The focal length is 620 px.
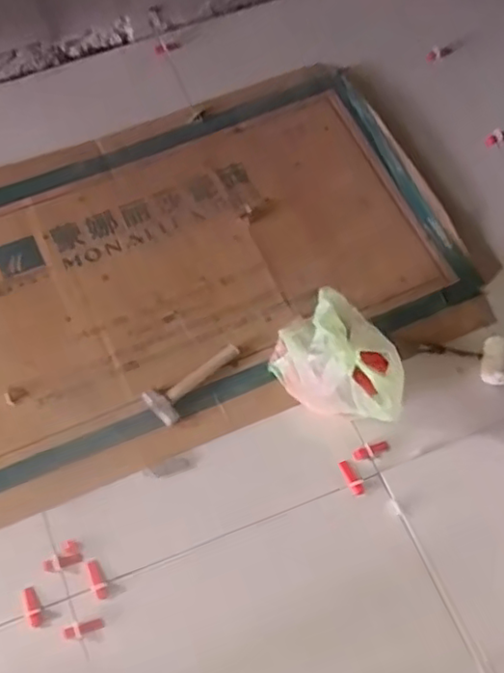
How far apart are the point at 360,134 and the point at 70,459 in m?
1.316

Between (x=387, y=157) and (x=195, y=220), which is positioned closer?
(x=195, y=220)

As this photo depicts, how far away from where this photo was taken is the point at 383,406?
137.4 cm

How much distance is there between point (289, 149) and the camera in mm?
1838

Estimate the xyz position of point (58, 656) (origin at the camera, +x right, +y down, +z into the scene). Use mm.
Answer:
(-400, 662, 1204)

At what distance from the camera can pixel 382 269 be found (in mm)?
1652

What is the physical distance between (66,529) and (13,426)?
276mm

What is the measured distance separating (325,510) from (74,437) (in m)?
0.597

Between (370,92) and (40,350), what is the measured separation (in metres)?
1.301

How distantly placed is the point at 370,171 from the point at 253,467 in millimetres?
942

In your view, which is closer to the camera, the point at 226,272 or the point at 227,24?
the point at 226,272

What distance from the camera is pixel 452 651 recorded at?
1.279 meters

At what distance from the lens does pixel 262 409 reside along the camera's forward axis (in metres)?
1.470

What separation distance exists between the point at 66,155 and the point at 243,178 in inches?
19.76

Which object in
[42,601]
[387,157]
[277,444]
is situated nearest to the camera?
[42,601]

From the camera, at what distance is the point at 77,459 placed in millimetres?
1379

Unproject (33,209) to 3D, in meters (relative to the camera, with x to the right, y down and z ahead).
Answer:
(-0.583, -0.337, 1.628)

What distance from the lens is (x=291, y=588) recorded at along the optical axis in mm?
1334

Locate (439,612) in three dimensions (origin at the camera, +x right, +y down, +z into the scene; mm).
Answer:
(394, 583, 1309)

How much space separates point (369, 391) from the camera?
139.7 centimetres

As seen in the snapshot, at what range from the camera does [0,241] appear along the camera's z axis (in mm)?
1590

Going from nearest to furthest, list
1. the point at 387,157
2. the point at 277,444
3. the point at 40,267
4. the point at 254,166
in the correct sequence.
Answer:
the point at 277,444
the point at 40,267
the point at 254,166
the point at 387,157

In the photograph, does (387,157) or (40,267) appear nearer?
(40,267)
